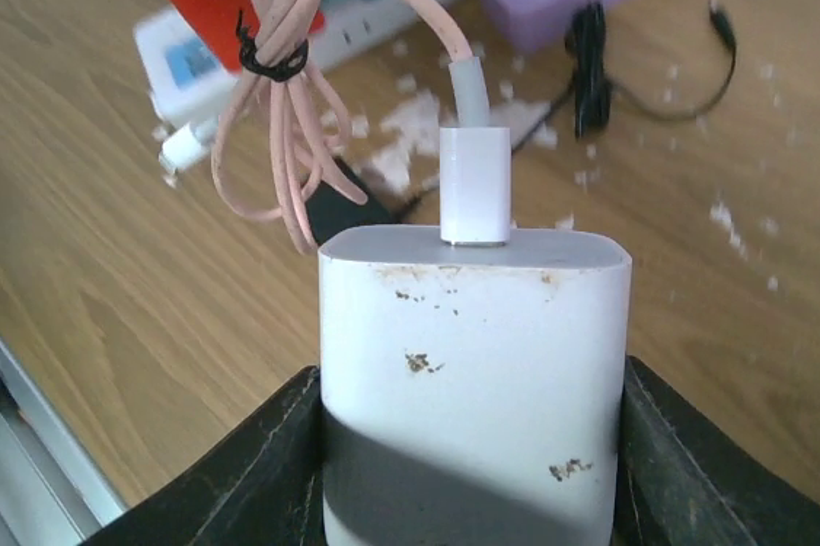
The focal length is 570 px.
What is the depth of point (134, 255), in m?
0.302
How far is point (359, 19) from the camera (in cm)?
31.7
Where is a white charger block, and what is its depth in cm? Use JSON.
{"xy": [474, 360], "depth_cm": 7.4}
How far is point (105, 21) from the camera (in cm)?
39.2
